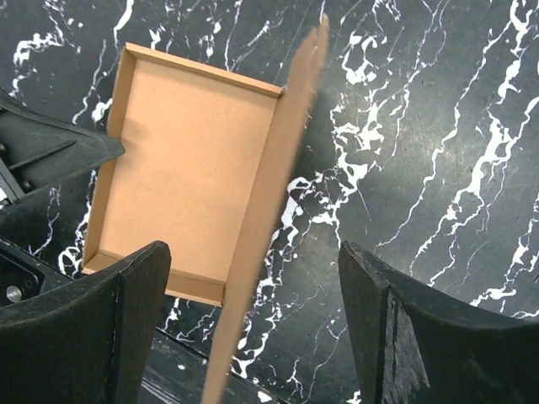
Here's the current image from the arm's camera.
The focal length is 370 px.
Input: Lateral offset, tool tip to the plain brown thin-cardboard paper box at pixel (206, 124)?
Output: 4.6 cm left.
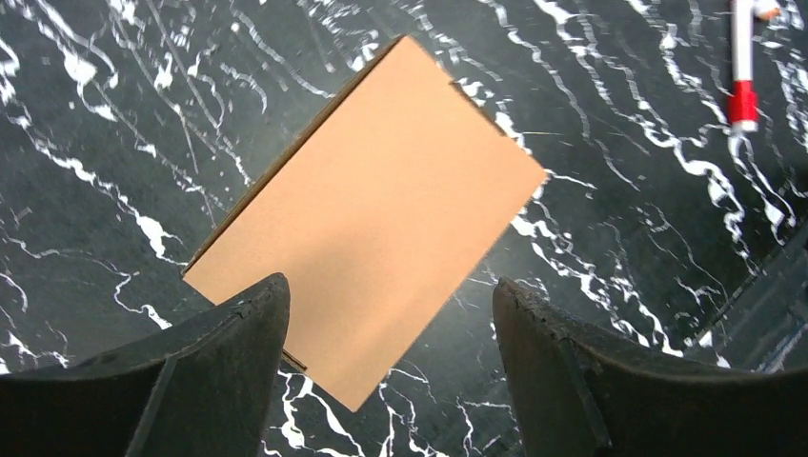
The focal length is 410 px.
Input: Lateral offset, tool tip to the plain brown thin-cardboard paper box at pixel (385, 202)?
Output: 0.5 cm left.
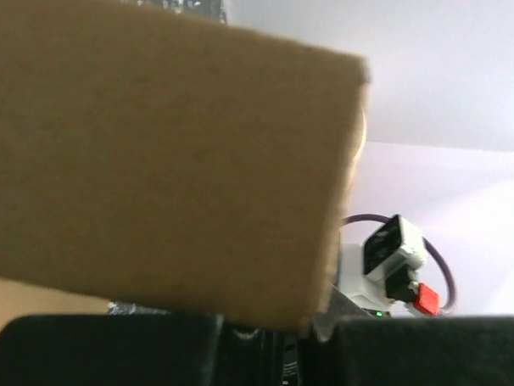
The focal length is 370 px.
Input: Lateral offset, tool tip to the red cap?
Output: 9.3 cm right.
